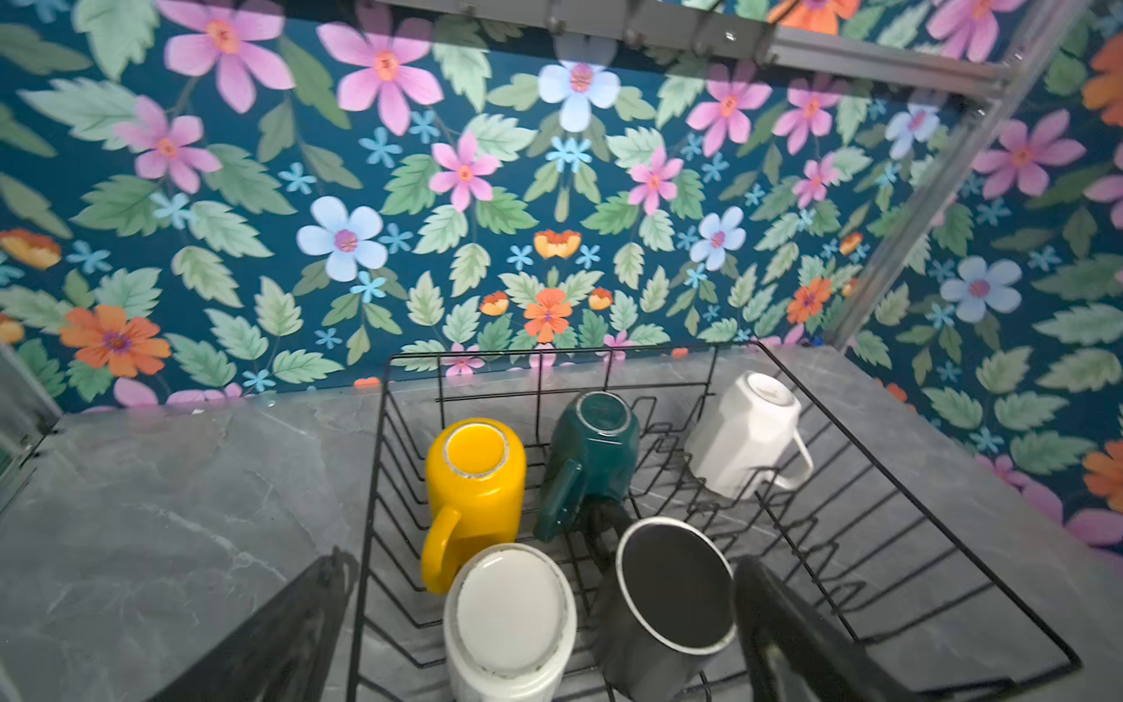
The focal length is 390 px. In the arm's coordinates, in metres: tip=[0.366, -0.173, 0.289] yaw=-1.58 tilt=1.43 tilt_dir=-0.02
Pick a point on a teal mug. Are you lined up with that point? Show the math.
Teal mug: pixel (594, 444)
Where the gripper would land if it went straight down: below the image
Offset right in the image ≈ 0.062 m
Offset up in the image ≈ 0.171 m
Image right, in the arm's axes = (cos(yaw), sin(yaw)) = (cos(-1.58), sin(-1.58)) = (-0.009, -1.000)
Image up, in the arm's axes = (-sin(yaw), cos(yaw)) = (1.000, -0.009)
Move = offset right × image right + offset up × image up = 0.062 × (-0.009, -1.000) + 0.171 × (1.000, -0.009) = (0.170, -0.064) m
New position = tip + move = (0.366, -0.173) + (0.170, -0.064) = (0.536, -0.237) m
Length of the move = √(0.170² + (-0.064)²) = 0.182 m
Lined up (within 0.02 m)? 0.182 ≥ 0.02, so no
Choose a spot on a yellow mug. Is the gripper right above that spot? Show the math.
Yellow mug: pixel (477, 454)
Where the gripper would land if it went straight down: below the image
Offset right in the image ≈ -0.030 m
Offset up in the image ≈ 0.164 m
Image right, in the arm's axes = (cos(yaw), sin(yaw)) = (cos(-1.58), sin(-1.58)) = (-0.009, -1.000)
Image up, in the arm's axes = (-sin(yaw), cos(yaw)) = (1.000, -0.009)
Move = offset right × image right + offset up × image up = -0.030 × (-0.009, -1.000) + 0.164 × (1.000, -0.009) = (0.164, 0.029) m
New position = tip + move = (0.366, -0.173) + (0.164, 0.029) = (0.530, -0.144) m
Length of the move = √(0.164² + 0.029²) = 0.167 m
Lined up (within 0.02 m)? 0.167 ≥ 0.02, so no
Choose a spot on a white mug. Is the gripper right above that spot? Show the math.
White mug: pixel (739, 440)
Where the gripper would land if it went straight down: below the image
Offset right in the image ≈ 0.219 m
Offset up in the image ≈ 0.220 m
Image right, in the arm's axes = (cos(yaw), sin(yaw)) = (cos(-1.58), sin(-1.58)) = (-0.009, -1.000)
Image up, in the arm's axes = (-sin(yaw), cos(yaw)) = (1.000, -0.009)
Move = offset right × image right + offset up × image up = 0.219 × (-0.009, -1.000) + 0.220 × (1.000, -0.009) = (0.218, -0.221) m
New position = tip + move = (0.366, -0.173) + (0.218, -0.221) = (0.584, -0.394) m
Length of the move = √(0.218² + (-0.221)²) = 0.310 m
Lined up (within 0.02 m)? 0.310 ≥ 0.02, so no
